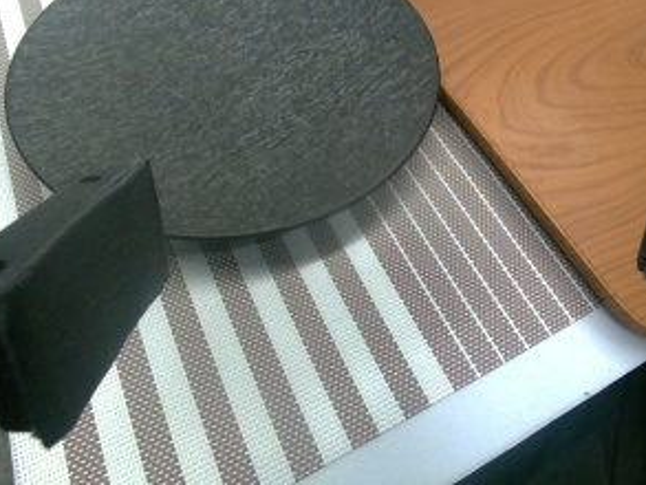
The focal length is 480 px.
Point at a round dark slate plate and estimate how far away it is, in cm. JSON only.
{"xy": [237, 69], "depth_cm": 25.1}
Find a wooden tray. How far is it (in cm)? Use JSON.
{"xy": [627, 60], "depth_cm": 28.8}
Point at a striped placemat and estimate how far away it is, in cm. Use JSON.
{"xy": [316, 329], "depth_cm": 19.6}
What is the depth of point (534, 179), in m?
0.239
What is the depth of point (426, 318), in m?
0.202
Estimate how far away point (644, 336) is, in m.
0.203
